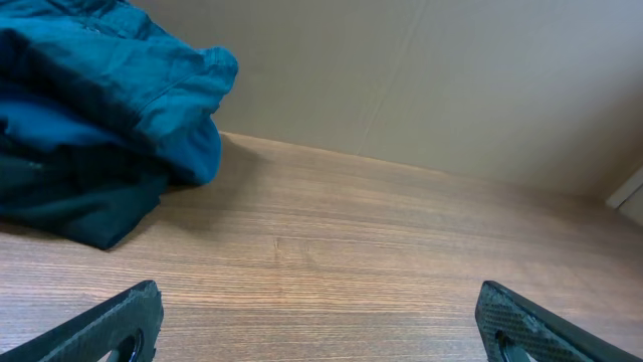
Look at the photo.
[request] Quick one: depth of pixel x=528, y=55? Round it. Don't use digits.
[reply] Sixty-two centimetres
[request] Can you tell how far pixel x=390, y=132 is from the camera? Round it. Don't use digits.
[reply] Sixty-six centimetres
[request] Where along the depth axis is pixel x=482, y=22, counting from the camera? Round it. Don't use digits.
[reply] Fifty-seven centimetres
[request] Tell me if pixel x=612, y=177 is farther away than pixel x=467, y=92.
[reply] Yes
